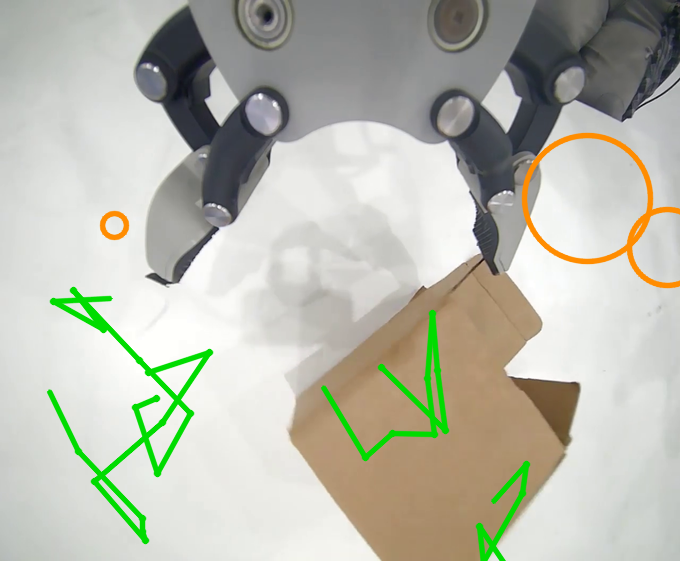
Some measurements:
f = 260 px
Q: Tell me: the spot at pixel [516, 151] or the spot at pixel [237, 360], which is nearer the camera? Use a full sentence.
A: Of the spot at pixel [516, 151] and the spot at pixel [237, 360], nearest the camera position is the spot at pixel [516, 151].
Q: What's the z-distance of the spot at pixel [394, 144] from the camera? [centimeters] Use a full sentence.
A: The spot at pixel [394, 144] lies at roughly 21.6 cm from the camera.
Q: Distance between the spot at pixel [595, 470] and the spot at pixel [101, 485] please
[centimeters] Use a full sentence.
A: The real-world distance between the spot at pixel [595, 470] and the spot at pixel [101, 485] is approximately 36.2 cm.
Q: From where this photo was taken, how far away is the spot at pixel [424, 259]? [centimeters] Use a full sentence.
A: The distance from the camera to the spot at pixel [424, 259] is 19.9 cm.
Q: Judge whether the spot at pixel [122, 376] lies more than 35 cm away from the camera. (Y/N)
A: N
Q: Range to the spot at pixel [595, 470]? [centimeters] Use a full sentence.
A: The distance from the camera to the spot at pixel [595, 470] is 19.5 cm.
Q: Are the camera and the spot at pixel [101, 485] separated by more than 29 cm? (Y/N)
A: N
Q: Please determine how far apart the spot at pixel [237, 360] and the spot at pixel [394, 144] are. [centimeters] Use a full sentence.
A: From the spot at pixel [237, 360] to the spot at pixel [394, 144] it is 21.2 cm.
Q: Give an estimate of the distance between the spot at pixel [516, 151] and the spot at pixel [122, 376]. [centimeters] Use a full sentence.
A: Going straight from the spot at pixel [516, 151] to the spot at pixel [122, 376] covers 22.4 cm.
